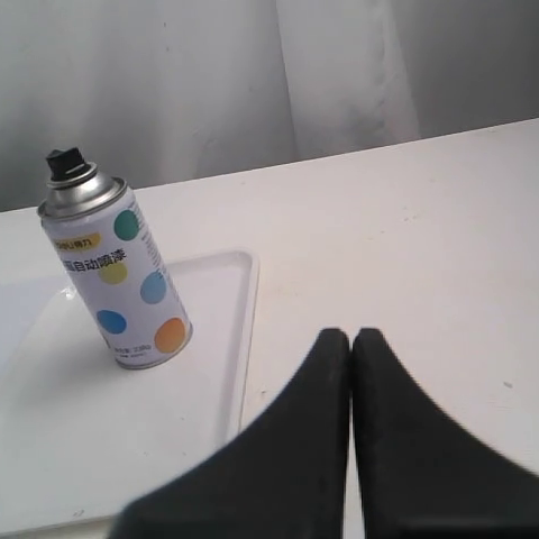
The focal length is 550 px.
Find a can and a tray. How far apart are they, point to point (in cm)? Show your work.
Can: pixel (94, 227), depth ≈ 35.6 cm
Tray: pixel (85, 432), depth ≈ 37.4 cm
Offset in the image plane ≈ 13.8 cm
Depth offset = 37.4 − 35.6 = 1.8 cm
Total distance = √(offset in the image plane² + depth offset²) = √(13.8² + 1.8²) = 13.9 cm
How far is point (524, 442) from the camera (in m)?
0.312
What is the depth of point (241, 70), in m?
0.798
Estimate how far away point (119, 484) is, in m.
0.334
